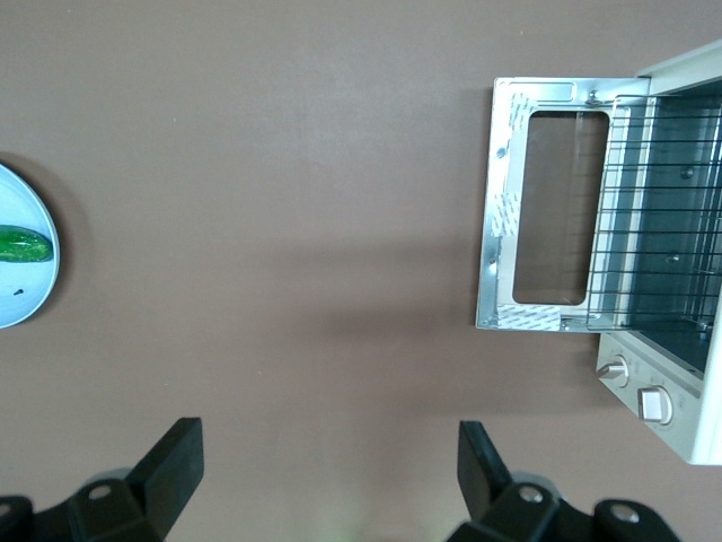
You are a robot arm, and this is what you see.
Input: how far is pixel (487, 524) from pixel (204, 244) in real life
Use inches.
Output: Roughly 21.0 in.
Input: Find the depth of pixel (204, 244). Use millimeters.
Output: About 555 mm.
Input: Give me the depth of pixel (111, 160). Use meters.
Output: The depth is 0.534 m.
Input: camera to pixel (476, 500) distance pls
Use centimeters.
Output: I'd say 11.2 cm.
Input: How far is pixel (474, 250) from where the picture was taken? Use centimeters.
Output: It's roughly 55.1 cm from the lens.
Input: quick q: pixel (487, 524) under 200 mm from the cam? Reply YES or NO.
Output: YES
